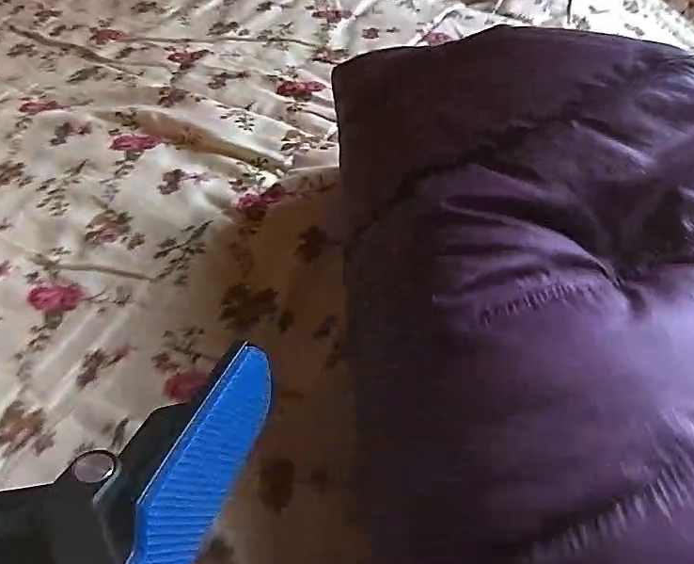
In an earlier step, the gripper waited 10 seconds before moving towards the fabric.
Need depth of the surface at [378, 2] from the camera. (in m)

0.429 m

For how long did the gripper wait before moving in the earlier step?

10 seconds

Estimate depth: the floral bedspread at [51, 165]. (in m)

0.309 m

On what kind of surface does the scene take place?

A floral-patterned fabric, apparently a bedspread

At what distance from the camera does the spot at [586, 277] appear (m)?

0.139 m

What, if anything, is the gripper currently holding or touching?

The gripper does not appear to be holding anything.

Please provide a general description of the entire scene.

A cream fabric printed with pink flowers and dark leaves is spread across the view, with some wrinkles in it. A shiny, dark purple padded textile item with stitched seams lies on the right. A black gripper part with a ribbed blue finger enters from the lower left.

